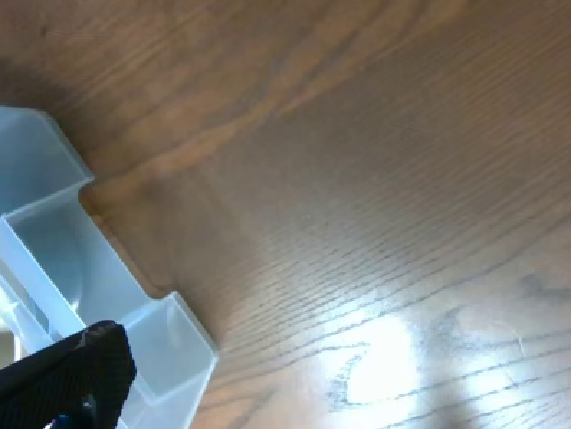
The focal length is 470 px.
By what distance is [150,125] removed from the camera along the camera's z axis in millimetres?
343

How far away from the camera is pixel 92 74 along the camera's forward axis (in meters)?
0.343

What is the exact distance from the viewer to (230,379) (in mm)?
380

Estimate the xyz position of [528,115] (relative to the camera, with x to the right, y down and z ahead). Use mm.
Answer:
(158, -64, 284)

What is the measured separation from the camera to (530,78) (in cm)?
27.8

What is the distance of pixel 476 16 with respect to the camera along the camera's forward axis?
277 mm

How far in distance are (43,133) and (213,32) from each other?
14.2 centimetres

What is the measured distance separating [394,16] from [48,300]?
26.4 centimetres

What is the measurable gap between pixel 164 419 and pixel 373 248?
17.2 centimetres

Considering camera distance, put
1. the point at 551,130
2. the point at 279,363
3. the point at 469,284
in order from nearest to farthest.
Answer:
1. the point at 551,130
2. the point at 469,284
3. the point at 279,363

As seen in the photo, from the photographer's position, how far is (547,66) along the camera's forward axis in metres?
0.274

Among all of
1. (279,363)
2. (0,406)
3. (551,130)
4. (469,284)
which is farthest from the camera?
(279,363)

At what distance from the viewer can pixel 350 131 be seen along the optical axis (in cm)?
31.2

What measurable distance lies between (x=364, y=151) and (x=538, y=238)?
0.133m

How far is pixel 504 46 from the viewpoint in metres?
0.277

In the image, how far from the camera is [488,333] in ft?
1.064

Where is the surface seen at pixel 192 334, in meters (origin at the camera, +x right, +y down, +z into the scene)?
(-0.069, 0.090, 0.368)

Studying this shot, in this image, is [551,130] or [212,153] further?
[212,153]

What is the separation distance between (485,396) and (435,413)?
4.0cm

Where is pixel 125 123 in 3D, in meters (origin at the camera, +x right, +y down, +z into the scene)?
(-0.112, -0.065, 0.347)

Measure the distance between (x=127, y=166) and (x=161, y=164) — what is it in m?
0.027

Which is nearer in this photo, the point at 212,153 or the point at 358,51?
the point at 358,51

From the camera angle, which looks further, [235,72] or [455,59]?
[235,72]
